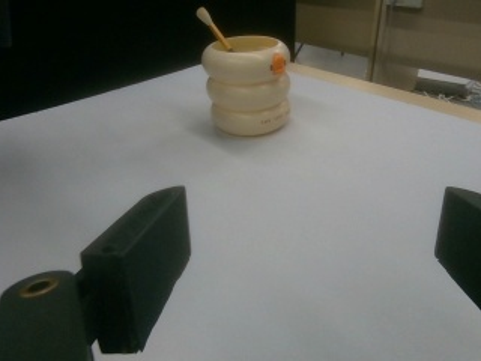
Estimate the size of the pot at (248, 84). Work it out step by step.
Physical size ~ 9.5 cm
Edges: (208, 85), (289, 85)
Apparent size = 289 - 208 = 81 px
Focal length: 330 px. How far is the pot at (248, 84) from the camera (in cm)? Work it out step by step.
Distance = focal length * physical size / apparent size = 330 * 9.5 / 81 = 38.7 cm
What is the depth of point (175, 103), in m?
0.49
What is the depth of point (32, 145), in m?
0.39
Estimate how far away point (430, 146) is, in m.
0.38
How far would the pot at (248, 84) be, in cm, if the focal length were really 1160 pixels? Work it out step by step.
Distance = focal length * physical size / apparent size = 1160 * 9.5 / 81 = 136.0 cm
